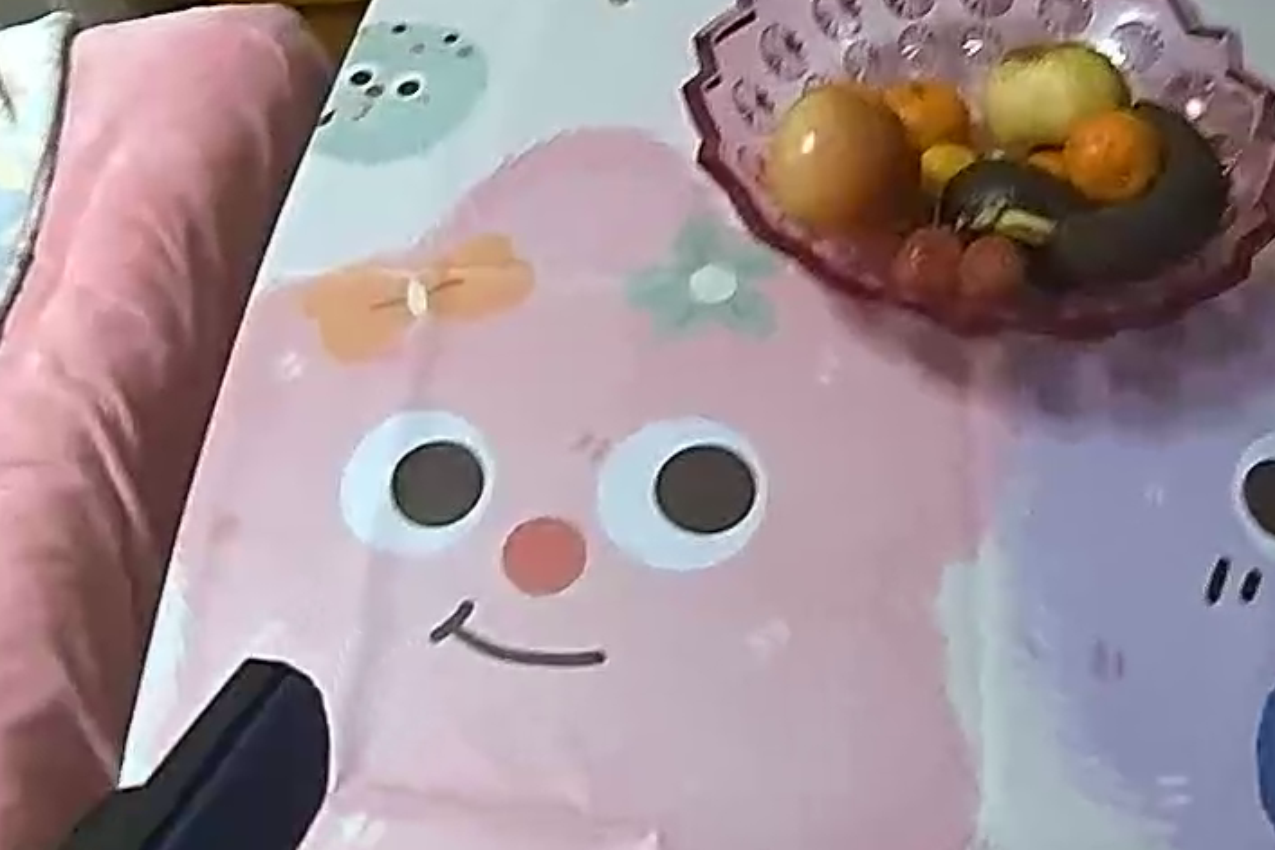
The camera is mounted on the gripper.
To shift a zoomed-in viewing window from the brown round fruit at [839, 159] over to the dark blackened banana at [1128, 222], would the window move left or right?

right

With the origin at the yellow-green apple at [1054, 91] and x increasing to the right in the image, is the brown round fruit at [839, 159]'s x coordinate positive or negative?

negative

